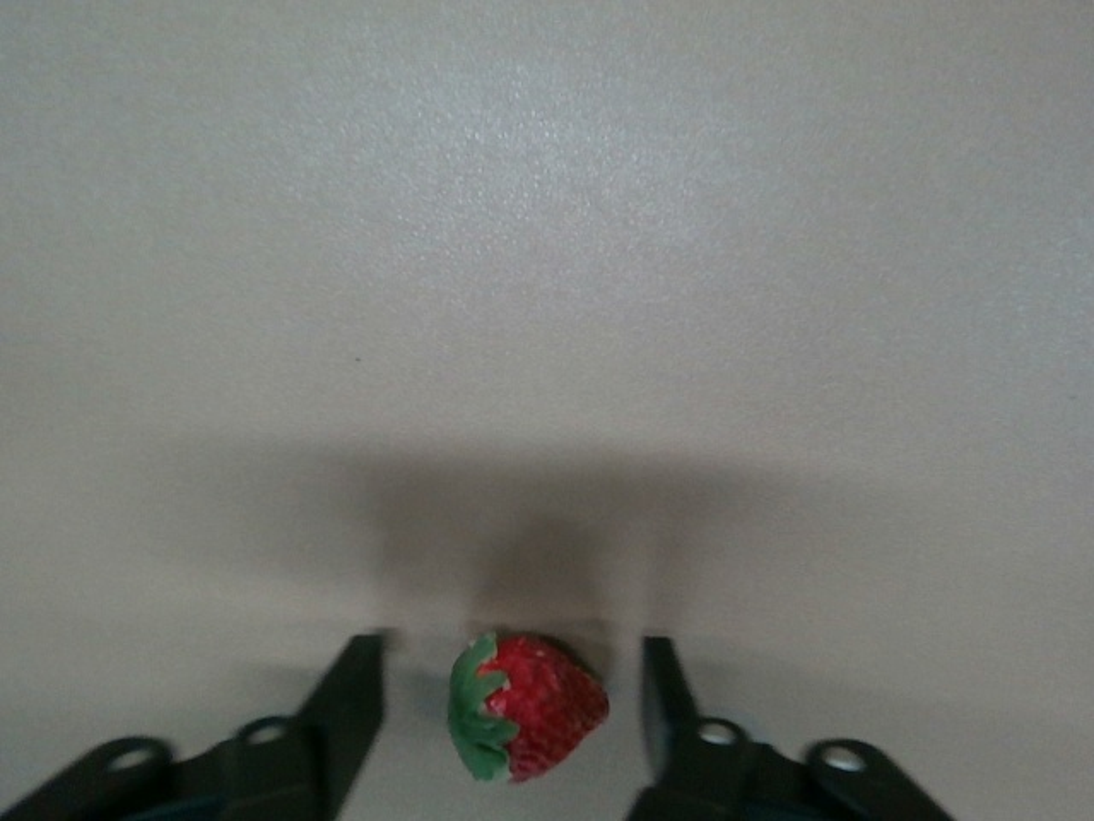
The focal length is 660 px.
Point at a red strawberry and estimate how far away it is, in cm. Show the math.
Position in the image: (525, 702)
Endpoints: (461, 758), (565, 654)
Span in the image = √((565 - 461)² + (758 - 654)²) = 147 px
True span ≈ 3.1 cm
Distance = focal length × true span / span in the image = 660 × 3.1 / 147 = 13.9 cm
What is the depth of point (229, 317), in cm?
14.8
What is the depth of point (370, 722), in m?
0.15
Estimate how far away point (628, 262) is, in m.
0.15
